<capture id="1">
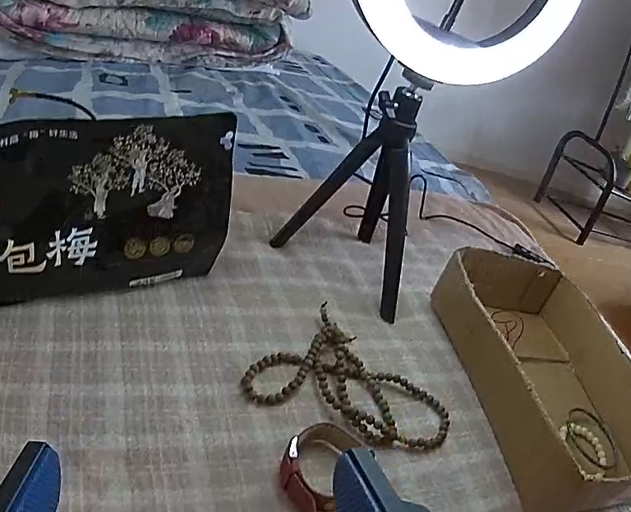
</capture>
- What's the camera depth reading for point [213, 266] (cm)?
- 44.9cm
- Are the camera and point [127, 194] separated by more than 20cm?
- yes
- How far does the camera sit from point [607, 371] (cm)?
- 44.8cm
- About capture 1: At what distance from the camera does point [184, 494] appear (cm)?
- 25.9cm
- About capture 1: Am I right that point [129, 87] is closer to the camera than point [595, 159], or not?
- yes
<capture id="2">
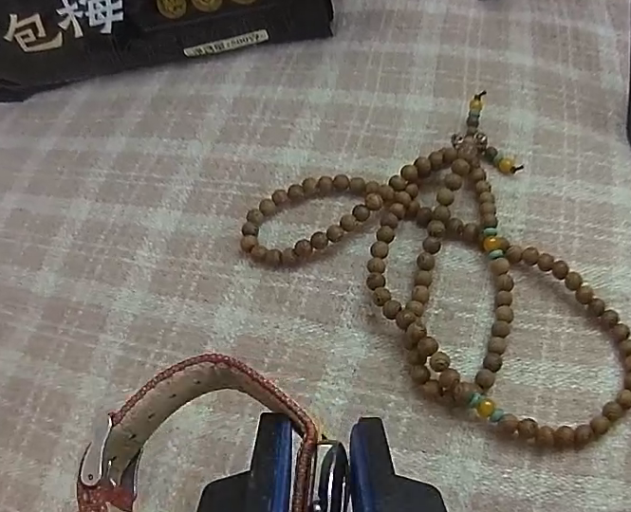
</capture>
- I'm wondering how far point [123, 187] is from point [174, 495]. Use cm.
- 14.7cm
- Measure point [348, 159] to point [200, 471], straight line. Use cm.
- 14.3cm
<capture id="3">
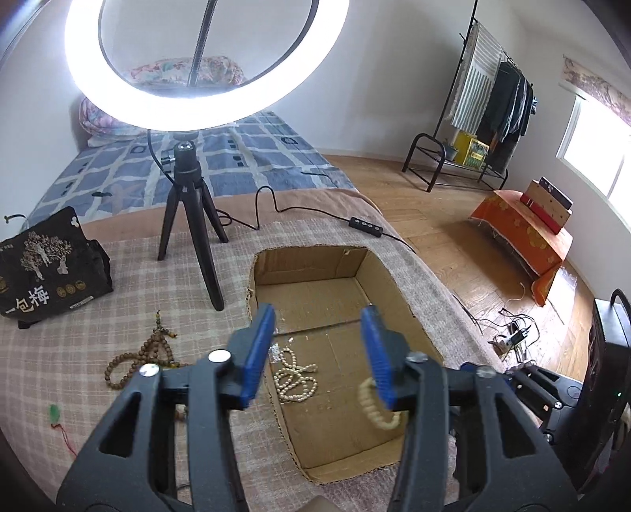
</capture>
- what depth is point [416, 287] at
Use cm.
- 38.7cm
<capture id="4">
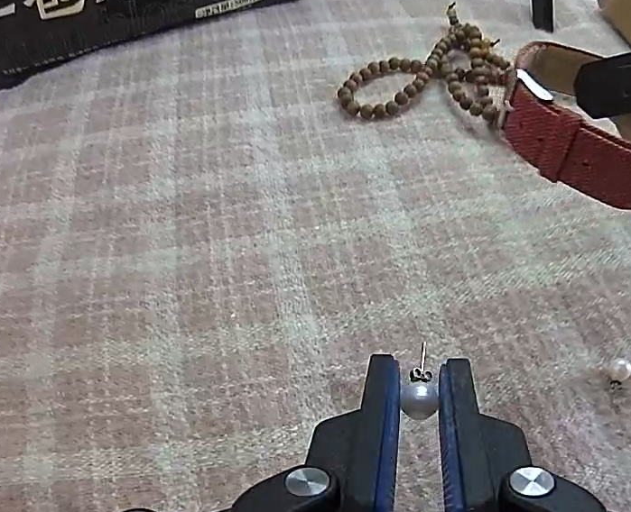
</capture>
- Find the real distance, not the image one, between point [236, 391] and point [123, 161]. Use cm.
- 12.8cm
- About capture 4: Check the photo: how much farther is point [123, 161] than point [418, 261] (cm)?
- 3.8cm
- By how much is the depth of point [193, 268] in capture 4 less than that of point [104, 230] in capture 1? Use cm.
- 14.2cm
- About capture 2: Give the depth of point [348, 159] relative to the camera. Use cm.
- 25.2cm
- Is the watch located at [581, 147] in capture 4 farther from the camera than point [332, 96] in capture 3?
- no
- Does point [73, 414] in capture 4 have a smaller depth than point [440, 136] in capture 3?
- yes
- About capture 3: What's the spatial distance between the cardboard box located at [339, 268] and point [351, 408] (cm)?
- 19.8cm
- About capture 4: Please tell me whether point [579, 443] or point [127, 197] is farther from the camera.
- point [127, 197]
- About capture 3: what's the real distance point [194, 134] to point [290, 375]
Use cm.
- 27.2cm
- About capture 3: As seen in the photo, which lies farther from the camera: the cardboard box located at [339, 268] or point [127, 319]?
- the cardboard box located at [339, 268]
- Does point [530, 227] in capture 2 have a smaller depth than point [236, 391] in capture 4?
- no
